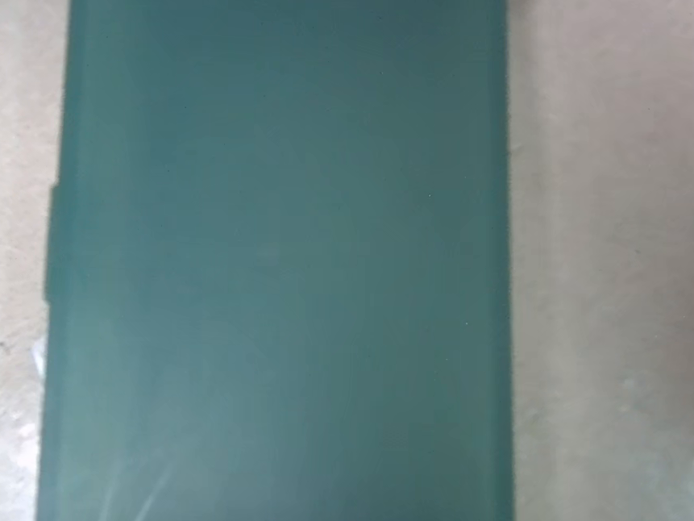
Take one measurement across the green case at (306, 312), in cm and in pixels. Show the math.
Physical size: about 8.7 cm
Opposite edges: (51, 312), (508, 312)
Size in the image = 508 - 51 = 457 px
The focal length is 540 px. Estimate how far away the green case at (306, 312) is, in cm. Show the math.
Distance = focal length * physical size / size in the image = 540 * 8.7 / 457 = 10.3 cm
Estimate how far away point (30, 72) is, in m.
0.113
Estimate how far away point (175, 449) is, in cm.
9.8
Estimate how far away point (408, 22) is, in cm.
10.8
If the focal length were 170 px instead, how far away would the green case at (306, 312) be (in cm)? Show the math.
Distance = focal length * physical size / size in the image = 170 * 8.7 / 457 = 3.2 cm
